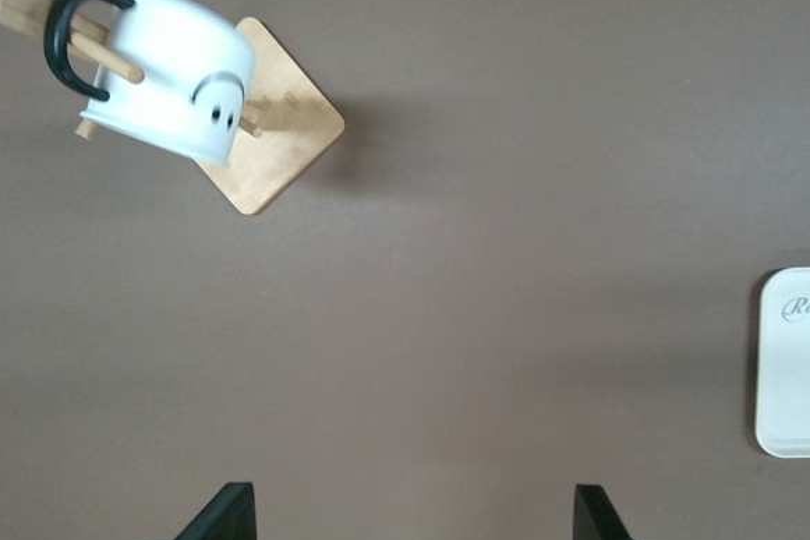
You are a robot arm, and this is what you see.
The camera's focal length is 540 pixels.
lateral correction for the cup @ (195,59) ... left
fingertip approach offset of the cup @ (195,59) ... 0.185 metres
